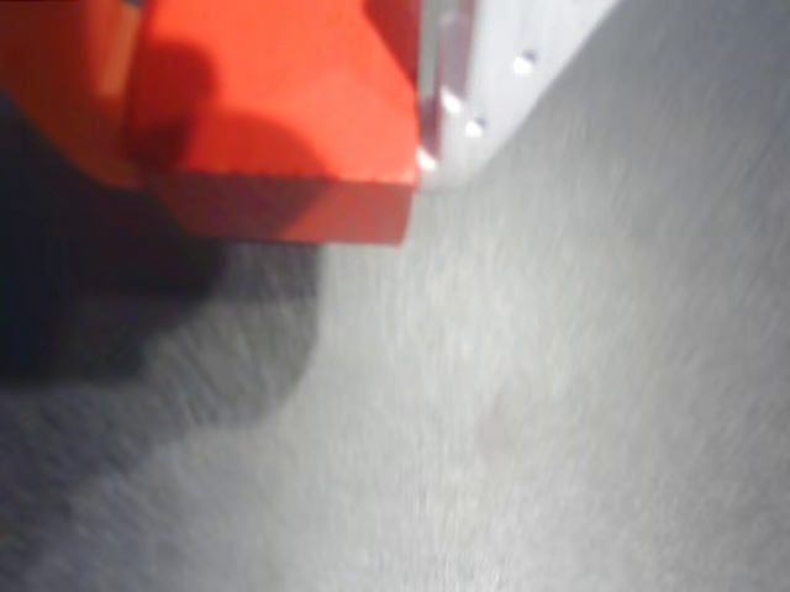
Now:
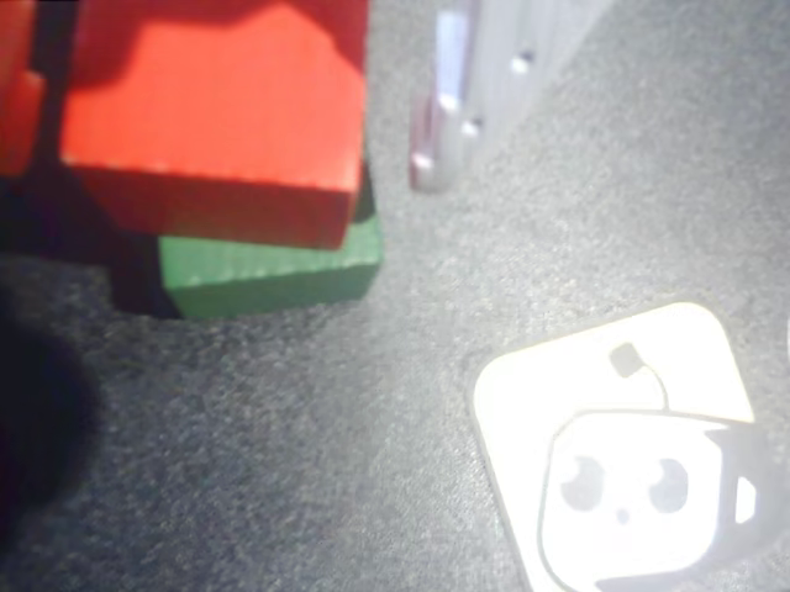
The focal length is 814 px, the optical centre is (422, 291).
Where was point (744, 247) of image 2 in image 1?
out of view
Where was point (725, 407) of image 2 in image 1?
out of view
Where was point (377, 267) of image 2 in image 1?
moved
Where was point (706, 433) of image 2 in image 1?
out of view
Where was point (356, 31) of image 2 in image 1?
moved
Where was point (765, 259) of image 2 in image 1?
out of view
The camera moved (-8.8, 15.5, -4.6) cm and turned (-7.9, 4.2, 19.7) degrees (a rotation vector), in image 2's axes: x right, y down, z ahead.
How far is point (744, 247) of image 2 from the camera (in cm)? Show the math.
Same point in image 1: out of view, so can't triangulate
Depth: about 14.7 cm
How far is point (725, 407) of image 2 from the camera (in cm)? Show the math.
Same point in image 1: out of view, so can't triangulate
Depth: about 13.9 cm
